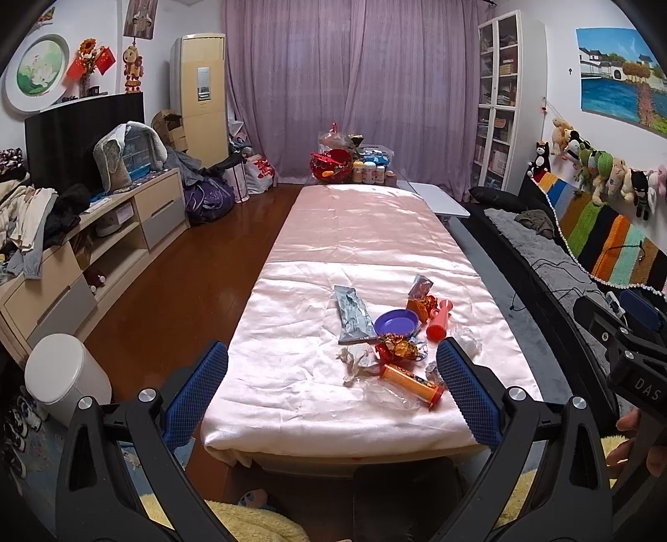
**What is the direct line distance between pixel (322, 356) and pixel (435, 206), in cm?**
124.0 cm.

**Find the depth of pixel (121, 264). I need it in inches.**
44.2 in.

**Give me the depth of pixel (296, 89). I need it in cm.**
199.8 cm.

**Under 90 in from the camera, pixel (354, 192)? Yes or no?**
Yes.

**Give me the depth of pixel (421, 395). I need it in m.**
0.311 m.

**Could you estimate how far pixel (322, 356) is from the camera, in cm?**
39.2 cm.

